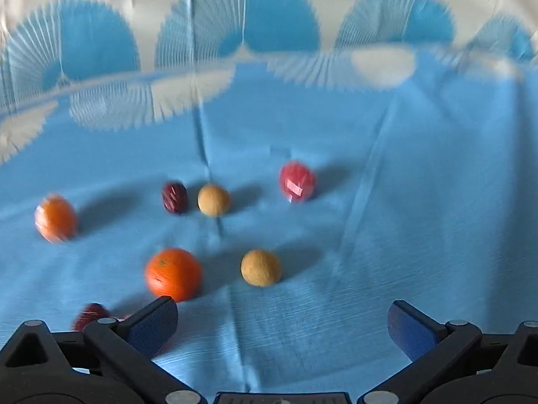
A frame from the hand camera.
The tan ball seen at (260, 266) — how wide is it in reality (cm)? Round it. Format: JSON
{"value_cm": 3}

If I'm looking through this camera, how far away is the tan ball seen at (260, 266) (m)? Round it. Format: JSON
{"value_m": 0.22}

